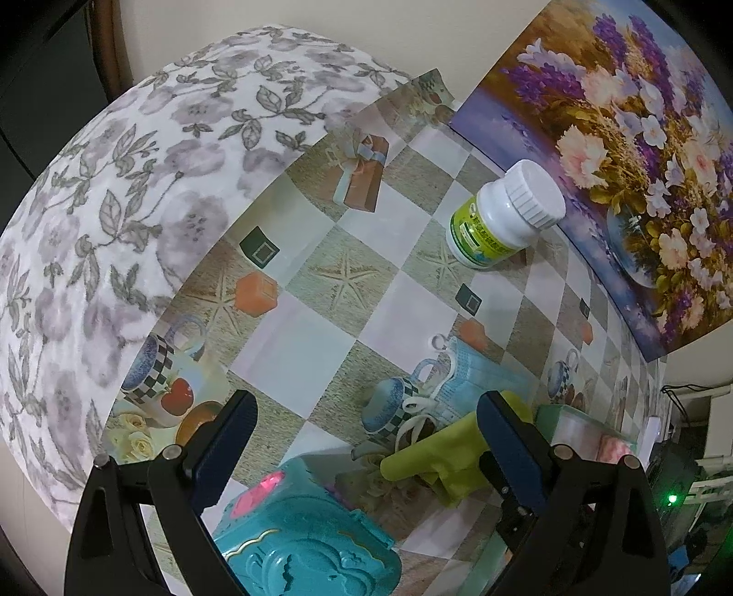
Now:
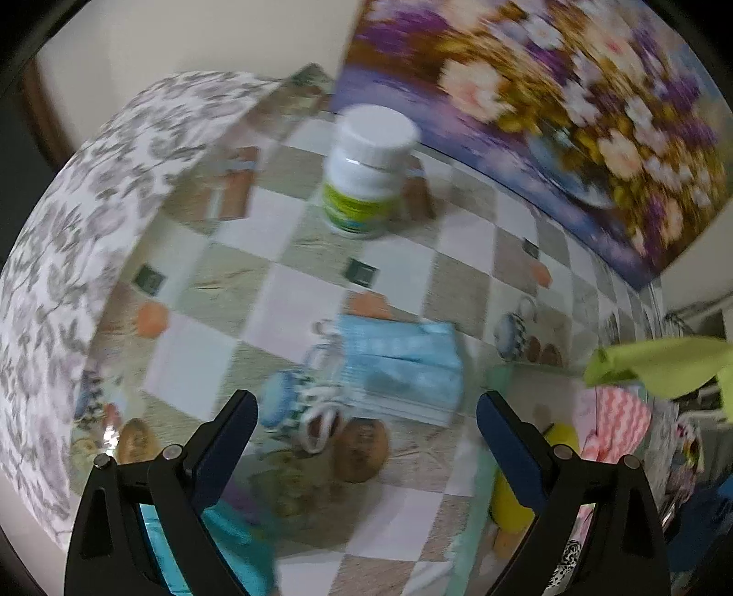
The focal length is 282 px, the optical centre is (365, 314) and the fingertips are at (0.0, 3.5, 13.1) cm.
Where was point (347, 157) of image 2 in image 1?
[509, 204]
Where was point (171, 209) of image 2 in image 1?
[296, 175]
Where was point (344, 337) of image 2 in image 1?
[451, 357]
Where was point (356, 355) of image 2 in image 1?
[456, 377]
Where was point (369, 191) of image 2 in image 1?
[513, 240]
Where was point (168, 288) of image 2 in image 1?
[281, 263]
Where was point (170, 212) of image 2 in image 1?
[294, 179]
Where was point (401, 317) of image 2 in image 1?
[493, 348]
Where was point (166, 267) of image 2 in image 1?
[280, 239]
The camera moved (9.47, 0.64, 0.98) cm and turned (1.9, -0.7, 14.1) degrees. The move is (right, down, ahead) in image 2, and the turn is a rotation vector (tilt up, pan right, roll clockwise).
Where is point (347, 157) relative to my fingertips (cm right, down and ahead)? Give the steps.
In image 1: (509, 204)
Lens distortion: too large to triangulate
Estimated depth: about 15.9 cm
Right of the camera: about -1.1 cm
Down from the camera: about -10.0 cm
Offset = (right, down, depth) - fingertips = (-1.1, -10.0, 15.9) - (0.0, 3.5, 13.1) = (-1.1, -13.5, 2.8) cm
Would closing now pinch that exact spot? no
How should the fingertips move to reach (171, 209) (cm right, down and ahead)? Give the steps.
In image 1: (296, 175)
Lens distortion: too large to triangulate
Estimated depth: about 19.0 cm
Right of the camera: about -16.9 cm
Down from the camera: about -9.2 cm
Offset = (right, down, depth) - fingertips = (-16.9, -9.2, 19.0) - (0.0, 3.5, 13.1) = (-16.9, -12.7, 5.9) cm
Would closing now pinch that exact spot? no
